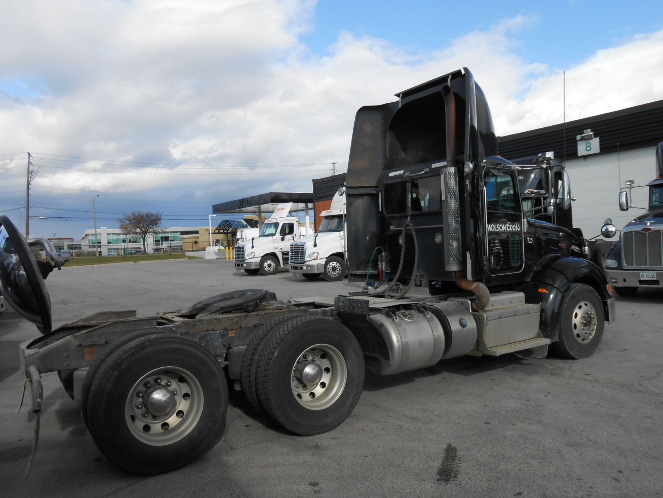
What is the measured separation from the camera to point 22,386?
6.13 metres

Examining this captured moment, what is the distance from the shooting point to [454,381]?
5.83m

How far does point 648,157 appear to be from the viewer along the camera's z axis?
18.2m

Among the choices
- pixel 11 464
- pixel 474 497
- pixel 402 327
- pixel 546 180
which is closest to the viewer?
pixel 474 497

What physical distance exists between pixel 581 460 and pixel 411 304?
2.14 m

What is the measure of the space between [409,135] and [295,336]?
3.85m

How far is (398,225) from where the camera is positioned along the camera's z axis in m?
6.77

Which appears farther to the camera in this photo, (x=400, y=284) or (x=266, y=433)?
(x=400, y=284)

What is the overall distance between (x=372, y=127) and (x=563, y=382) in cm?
394

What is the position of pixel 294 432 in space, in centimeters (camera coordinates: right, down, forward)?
(-30, 151, 421)

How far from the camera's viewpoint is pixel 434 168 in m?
6.09

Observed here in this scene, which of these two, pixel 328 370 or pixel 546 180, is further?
pixel 546 180

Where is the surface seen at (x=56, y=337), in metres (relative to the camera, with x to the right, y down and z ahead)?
(-2.27, 0.73, 4.22)

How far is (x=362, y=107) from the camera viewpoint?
22.8 feet

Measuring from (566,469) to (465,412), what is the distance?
4.23 ft

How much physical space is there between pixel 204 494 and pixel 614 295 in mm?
12557

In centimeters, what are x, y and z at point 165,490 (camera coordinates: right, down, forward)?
(-110, 161, 341)

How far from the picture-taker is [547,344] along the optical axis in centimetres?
619

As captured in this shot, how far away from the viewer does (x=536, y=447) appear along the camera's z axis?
398 centimetres

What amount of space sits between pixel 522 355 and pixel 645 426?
2508mm

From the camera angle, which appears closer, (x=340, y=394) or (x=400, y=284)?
(x=340, y=394)

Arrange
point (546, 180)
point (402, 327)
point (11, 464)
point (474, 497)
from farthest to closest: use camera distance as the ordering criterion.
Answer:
point (546, 180) → point (402, 327) → point (11, 464) → point (474, 497)

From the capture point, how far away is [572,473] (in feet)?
11.6
